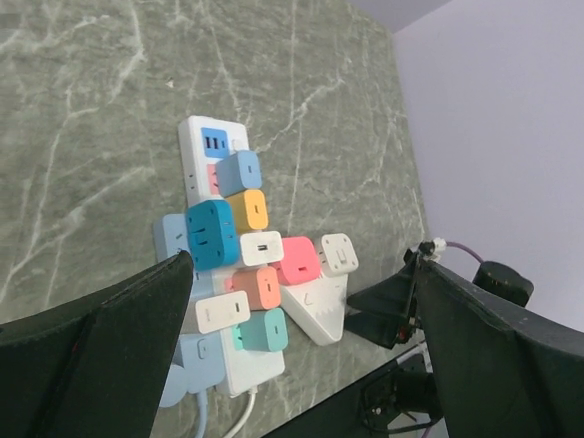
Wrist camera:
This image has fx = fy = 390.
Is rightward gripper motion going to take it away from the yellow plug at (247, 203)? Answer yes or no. yes
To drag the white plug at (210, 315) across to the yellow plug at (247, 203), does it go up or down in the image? up
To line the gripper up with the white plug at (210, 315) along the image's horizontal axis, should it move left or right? left
